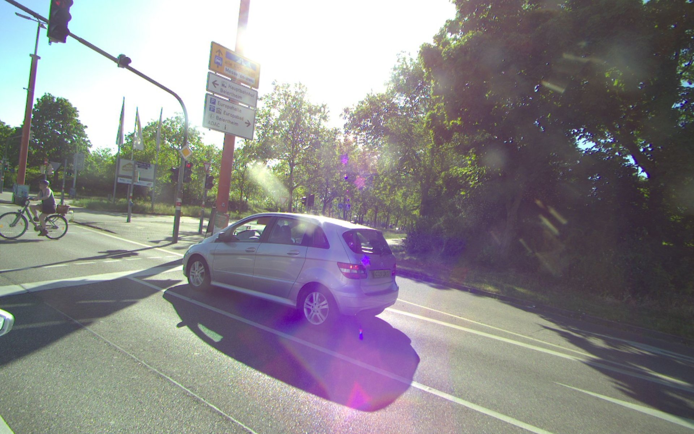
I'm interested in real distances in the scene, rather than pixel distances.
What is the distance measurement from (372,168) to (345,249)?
2656cm

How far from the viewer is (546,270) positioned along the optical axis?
12.2 m

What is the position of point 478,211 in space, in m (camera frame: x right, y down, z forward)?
(6.51, -0.72, 17.95)

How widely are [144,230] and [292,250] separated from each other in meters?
14.7

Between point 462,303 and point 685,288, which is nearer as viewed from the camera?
point 462,303

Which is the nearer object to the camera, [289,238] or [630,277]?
[289,238]

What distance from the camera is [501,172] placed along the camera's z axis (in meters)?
13.9

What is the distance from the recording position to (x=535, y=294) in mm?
10853

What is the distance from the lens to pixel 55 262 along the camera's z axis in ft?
24.4

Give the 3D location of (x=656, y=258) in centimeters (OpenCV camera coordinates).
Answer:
(977, 98, 1131)

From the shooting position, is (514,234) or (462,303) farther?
(514,234)

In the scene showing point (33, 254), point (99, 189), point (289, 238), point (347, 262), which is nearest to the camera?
point (347, 262)

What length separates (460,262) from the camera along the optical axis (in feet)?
49.4

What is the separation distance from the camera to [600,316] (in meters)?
8.93

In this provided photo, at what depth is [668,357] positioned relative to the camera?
638 cm

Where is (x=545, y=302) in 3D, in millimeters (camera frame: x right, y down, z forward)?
(5516, 2042, 9971)

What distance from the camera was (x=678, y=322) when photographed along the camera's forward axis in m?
9.19

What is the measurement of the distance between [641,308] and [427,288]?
5.97 metres

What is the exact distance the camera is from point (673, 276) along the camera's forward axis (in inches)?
421

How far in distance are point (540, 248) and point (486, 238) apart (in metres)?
2.53

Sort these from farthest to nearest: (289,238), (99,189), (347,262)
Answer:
(99,189), (289,238), (347,262)

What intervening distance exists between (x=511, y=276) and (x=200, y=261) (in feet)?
34.9

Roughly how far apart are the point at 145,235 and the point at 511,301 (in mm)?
14457
